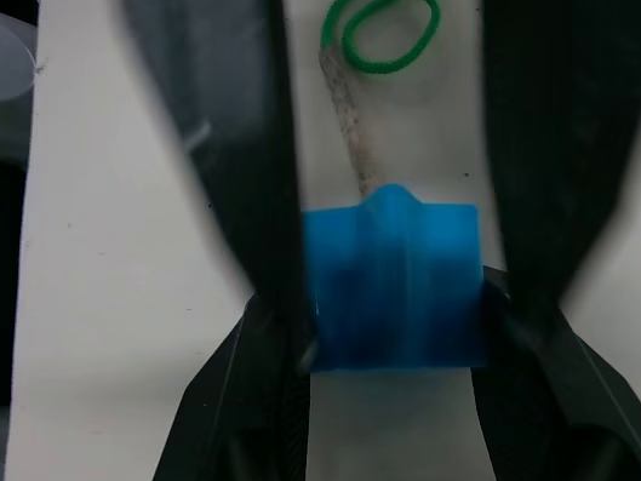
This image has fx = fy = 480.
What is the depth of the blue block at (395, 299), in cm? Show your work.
Physical span ≈ 3.0 cm
Endpoints: (390, 184), (399, 369)
Apparent span = √((399 − 390)² + (369 − 184)²) = 185 px
Distance from the camera = focal length × physical span / apparent span = 480 × 3.0 / 185 = 7.8 cm
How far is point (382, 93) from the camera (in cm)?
11.3
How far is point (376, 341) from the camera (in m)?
0.076
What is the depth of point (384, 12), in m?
0.119
